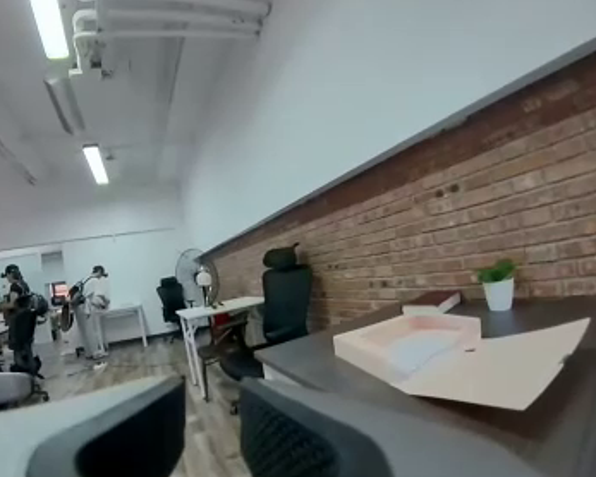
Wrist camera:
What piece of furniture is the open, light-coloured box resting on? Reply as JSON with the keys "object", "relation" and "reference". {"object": "open light-coloured box", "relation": "on", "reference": "dark desk"}
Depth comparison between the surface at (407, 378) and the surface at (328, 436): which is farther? The surface at (407, 378)
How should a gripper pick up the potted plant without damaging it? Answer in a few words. Grip the pot gently, keeping it upright.
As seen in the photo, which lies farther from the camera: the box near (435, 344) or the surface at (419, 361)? The box near (435, 344)
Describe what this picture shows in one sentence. A tilted view of an office-like room with a brick and white wall, desks, black chairs, a fan, people in the background, and an open box and a small potted plant on a dark desk.
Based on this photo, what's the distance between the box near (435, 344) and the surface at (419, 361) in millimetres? 141 mm
